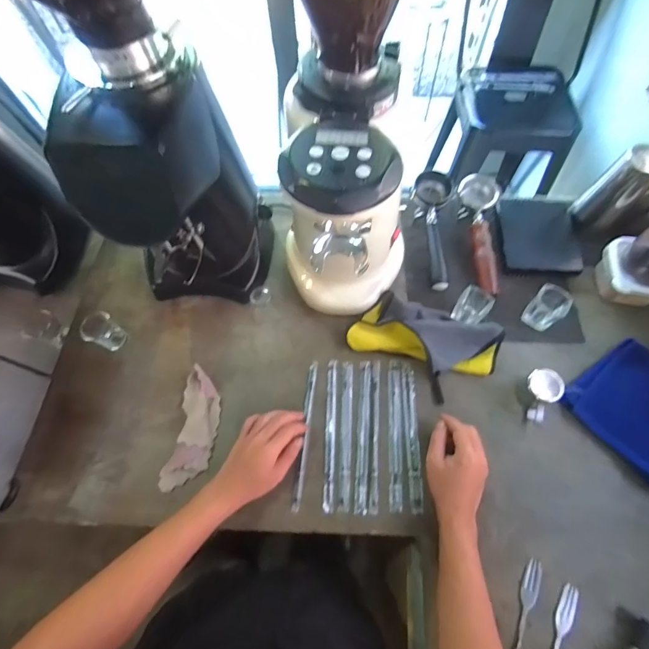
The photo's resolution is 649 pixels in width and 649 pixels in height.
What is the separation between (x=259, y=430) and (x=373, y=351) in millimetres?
215

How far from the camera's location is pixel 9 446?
56.6 cm

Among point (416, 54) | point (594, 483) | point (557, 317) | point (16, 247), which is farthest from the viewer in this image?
point (416, 54)

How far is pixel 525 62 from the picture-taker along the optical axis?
1.082 m

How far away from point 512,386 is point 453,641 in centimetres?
33.1

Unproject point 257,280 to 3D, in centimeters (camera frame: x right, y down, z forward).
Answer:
(-11.5, -7.7, 64.4)

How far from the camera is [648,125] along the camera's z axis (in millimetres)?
856

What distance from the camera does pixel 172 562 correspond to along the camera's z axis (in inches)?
16.69

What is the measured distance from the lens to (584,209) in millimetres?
660

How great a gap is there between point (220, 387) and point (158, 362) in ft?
0.370

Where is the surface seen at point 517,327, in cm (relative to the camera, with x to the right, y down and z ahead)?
(33.0, 0.4, 62.5)

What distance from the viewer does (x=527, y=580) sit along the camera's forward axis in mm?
490

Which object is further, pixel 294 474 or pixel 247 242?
pixel 247 242

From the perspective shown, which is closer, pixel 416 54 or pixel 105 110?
pixel 105 110

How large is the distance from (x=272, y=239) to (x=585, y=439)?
0.607 metres

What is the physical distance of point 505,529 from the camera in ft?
1.694

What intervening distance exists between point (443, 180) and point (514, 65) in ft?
2.632

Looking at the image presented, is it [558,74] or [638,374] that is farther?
[558,74]

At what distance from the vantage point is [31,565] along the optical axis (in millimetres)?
1387

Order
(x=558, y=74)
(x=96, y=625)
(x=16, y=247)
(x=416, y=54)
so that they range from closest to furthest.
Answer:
(x=96, y=625) → (x=16, y=247) → (x=558, y=74) → (x=416, y=54)

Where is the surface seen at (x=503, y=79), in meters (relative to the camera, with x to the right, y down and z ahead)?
(0.518, -0.709, 1.025)

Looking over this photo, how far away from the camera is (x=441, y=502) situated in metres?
0.488

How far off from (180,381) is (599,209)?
778 millimetres
